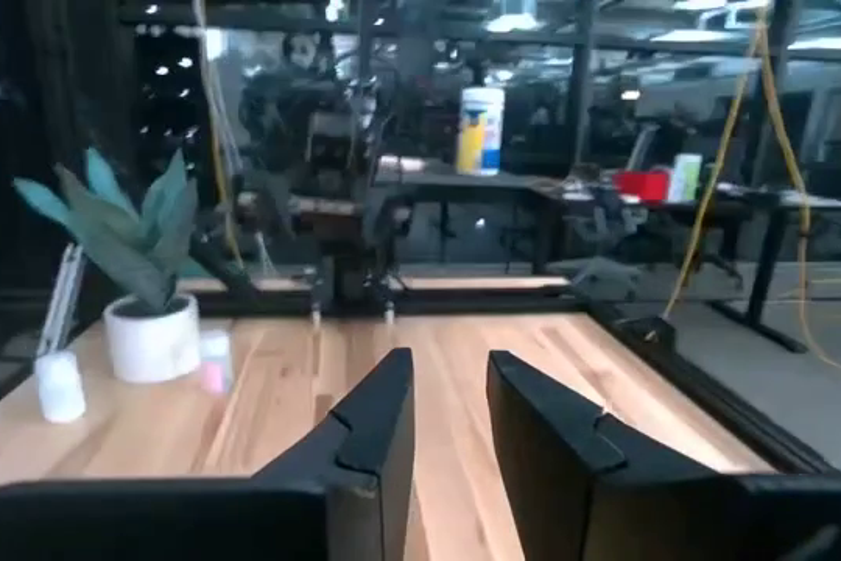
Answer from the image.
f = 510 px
Which is closer to where the photo was taken from, the white bottle located at 55,366 or the white pot located at 153,342? Use a full sentence.
Answer: Between the white bottle located at 55,366 and the white pot located at 153,342, the one closer to the camera is the white bottle.
